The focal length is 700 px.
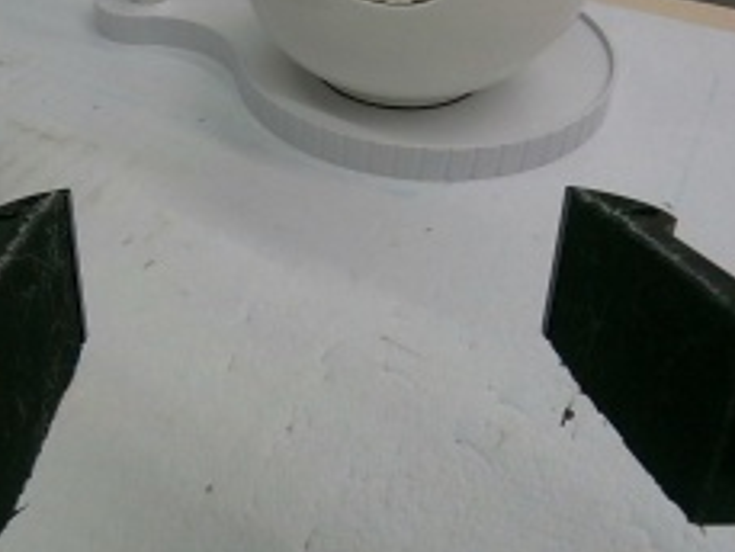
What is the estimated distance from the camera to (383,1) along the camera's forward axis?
0.23 metres

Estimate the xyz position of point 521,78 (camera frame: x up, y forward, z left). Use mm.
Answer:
(84, 310, -64)

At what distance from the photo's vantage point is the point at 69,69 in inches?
12.58

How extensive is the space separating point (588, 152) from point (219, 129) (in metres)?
0.15

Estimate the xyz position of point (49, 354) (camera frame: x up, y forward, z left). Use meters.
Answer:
(-0.011, 0.093, 0.045)

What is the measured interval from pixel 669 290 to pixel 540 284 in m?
0.15

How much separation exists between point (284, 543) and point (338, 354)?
0.200ft

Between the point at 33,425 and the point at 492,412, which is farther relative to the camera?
the point at 492,412

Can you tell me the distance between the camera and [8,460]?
78 millimetres

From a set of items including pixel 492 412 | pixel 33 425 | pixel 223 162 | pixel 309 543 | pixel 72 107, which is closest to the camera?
pixel 33 425

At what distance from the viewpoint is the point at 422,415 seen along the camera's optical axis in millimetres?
201

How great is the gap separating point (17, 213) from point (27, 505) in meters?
0.11

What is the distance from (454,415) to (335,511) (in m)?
0.04

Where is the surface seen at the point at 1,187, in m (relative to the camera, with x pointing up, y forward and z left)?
(0.035, 0.255, 0.143)

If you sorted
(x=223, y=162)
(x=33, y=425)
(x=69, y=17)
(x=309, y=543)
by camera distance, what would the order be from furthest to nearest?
(x=69, y=17) > (x=223, y=162) > (x=309, y=543) > (x=33, y=425)

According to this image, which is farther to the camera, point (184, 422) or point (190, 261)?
point (190, 261)

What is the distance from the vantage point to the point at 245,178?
0.27 meters

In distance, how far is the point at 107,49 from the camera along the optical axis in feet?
1.10

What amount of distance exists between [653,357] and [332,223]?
0.552 feet

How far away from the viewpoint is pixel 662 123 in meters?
0.31

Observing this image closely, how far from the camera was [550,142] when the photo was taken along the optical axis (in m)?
0.28

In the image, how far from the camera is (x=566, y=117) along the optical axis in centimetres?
29.1

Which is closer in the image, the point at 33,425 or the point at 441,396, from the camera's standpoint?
the point at 33,425
